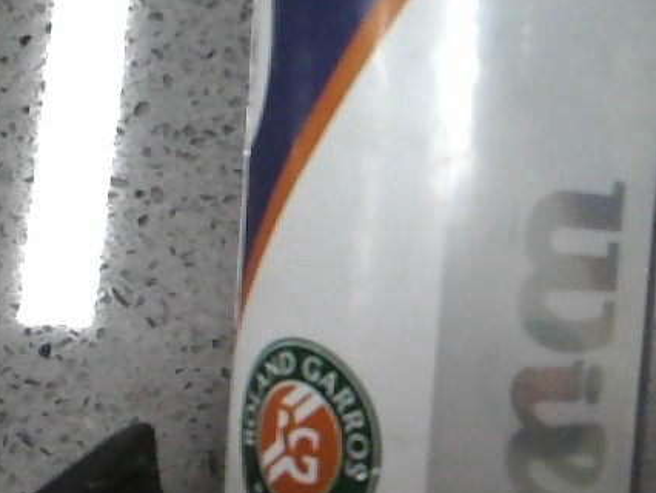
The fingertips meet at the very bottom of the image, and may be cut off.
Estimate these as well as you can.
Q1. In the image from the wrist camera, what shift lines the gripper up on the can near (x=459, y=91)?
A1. Right: 0.004 m / up: 0.057 m.

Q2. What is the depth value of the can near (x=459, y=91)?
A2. 0.098 m.

